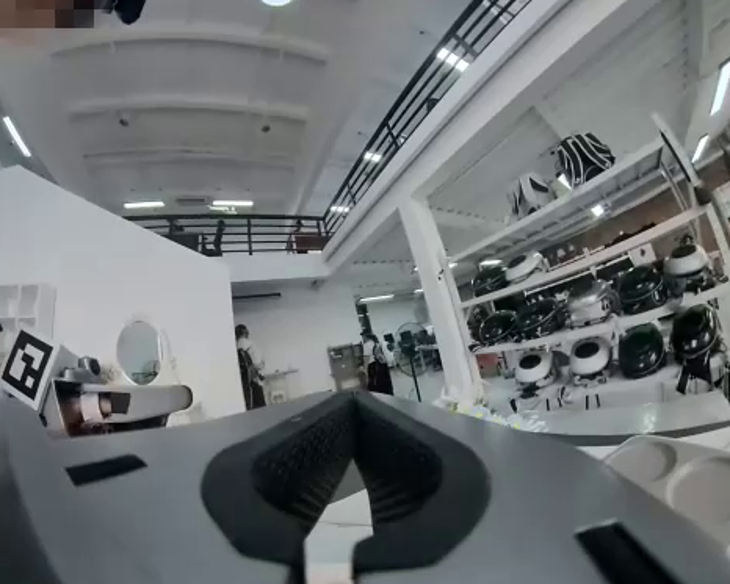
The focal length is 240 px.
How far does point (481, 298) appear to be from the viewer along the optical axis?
6.124 feet

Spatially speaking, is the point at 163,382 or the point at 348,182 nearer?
the point at 163,382

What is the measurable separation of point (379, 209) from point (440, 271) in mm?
1138

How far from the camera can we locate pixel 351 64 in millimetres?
3023

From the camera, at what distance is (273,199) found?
7.344m

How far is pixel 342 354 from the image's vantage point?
5.306 meters

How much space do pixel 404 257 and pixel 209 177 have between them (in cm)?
596.8

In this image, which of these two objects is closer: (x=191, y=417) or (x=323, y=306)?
(x=191, y=417)

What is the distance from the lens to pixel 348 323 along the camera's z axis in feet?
18.627

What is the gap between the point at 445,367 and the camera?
7.055 feet

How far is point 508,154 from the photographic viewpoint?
2.184m

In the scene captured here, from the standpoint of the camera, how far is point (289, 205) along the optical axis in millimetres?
7027

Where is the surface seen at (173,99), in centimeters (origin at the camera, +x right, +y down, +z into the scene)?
(-394.4, -391.6, 313.4)

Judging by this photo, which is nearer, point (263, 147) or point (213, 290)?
point (213, 290)

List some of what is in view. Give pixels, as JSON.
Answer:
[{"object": "lid", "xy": [705, 481]}]

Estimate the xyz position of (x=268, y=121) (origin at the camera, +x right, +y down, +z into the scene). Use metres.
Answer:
(-2.248, -3.988, 4.540)

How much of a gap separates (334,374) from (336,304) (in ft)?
5.358

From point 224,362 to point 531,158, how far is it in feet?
13.247
